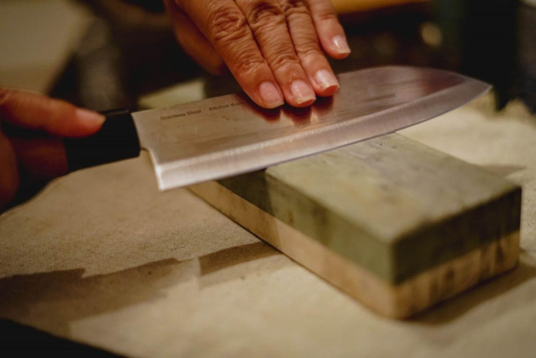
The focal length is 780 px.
Grasp planning: width of the black knife handle at x=105, y=142, in centimetres?
2.4 centimetres.
How distant is the knife at x=277, y=129 from the black knife handle at x=105, y=142, in centimetres?
8.5 centimetres.
